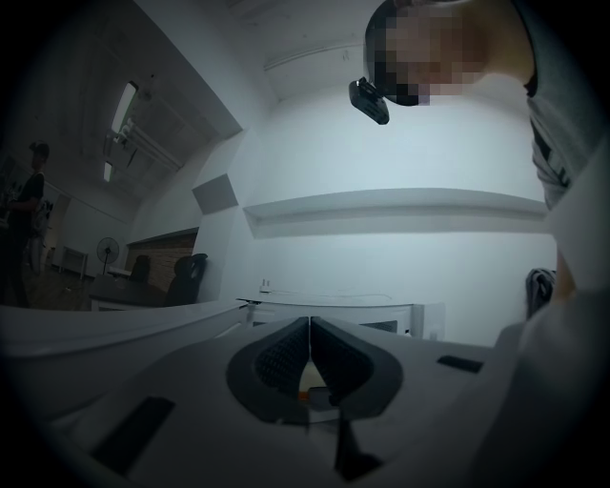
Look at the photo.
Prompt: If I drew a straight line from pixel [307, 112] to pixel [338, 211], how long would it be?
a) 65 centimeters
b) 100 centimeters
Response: b)

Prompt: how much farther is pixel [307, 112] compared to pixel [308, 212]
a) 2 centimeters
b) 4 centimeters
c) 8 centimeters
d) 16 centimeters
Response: d)

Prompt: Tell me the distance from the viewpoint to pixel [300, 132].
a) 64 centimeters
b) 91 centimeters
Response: b)

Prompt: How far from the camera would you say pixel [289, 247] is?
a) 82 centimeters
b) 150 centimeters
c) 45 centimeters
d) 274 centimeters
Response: a)

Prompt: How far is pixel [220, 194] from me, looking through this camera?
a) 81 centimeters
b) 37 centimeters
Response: a)

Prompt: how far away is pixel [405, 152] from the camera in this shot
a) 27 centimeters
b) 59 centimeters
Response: b)

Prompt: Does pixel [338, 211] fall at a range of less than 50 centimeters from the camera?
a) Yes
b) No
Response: b)

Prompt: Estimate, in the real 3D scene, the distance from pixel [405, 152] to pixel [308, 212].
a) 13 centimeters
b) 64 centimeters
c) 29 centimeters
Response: b)

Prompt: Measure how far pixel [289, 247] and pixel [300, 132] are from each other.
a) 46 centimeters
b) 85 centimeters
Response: b)

